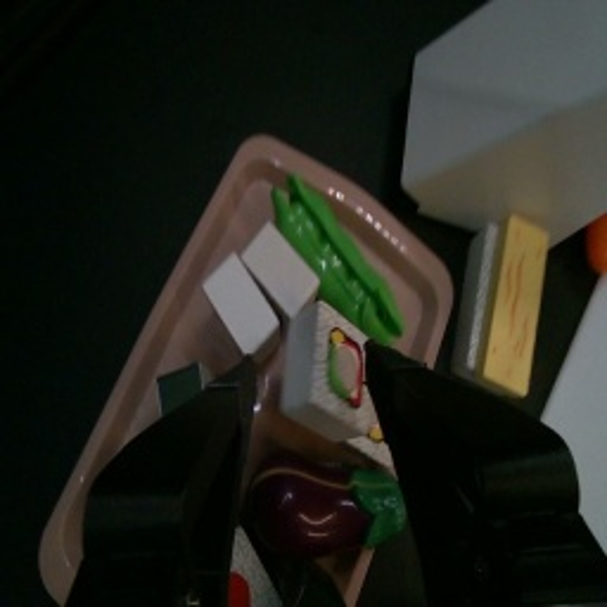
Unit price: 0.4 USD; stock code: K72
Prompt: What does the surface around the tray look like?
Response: Dark, nearly black

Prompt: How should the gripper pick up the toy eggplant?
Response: Close the jaws gently around the middle of its rounded body, since its smooth, shiny surface could slip.

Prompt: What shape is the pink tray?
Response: Rectangular with rounded corners

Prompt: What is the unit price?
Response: 0.4 USD

Prompt: Find the depth of the pink tray seen at column 131, row 411. Answer in inches. Digits only.
Response: 8.3

